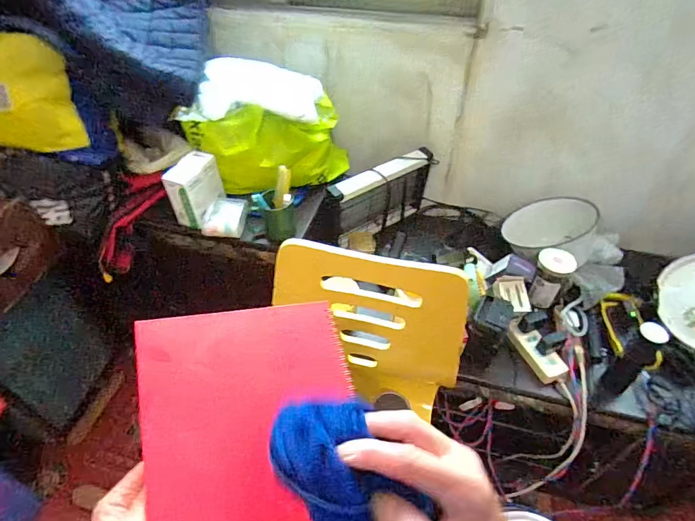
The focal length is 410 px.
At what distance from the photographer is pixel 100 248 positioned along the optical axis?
1113 millimetres

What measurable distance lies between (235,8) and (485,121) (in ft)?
2.58

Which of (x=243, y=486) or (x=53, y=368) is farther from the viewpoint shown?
(x=53, y=368)

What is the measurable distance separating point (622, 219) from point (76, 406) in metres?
1.94

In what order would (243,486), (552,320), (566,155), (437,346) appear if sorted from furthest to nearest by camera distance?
(566,155), (552,320), (437,346), (243,486)

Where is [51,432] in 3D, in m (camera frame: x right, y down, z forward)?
(-0.959, 0.558, 1.339)

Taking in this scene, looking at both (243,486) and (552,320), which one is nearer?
(243,486)

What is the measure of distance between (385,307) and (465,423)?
42.4 cm

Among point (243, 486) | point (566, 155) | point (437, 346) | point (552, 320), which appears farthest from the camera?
point (566, 155)

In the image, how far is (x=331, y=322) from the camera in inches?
18.90

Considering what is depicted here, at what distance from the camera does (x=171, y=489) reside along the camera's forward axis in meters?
0.34

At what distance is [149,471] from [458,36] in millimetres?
1154

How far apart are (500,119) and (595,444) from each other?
95.1 cm

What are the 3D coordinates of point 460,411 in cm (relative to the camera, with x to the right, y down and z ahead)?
(32.0, 42.8, 117.2)

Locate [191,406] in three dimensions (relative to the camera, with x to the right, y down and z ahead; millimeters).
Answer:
(-142, 132, 374)

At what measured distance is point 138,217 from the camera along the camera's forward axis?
3.736ft

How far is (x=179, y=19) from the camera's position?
1119mm

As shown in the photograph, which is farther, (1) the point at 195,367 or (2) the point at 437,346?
(2) the point at 437,346

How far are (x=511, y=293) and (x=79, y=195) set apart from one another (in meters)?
1.14

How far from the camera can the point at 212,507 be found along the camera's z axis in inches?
13.72

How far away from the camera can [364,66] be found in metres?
1.19

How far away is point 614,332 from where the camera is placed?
105.6cm

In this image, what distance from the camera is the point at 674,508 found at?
119.9 centimetres
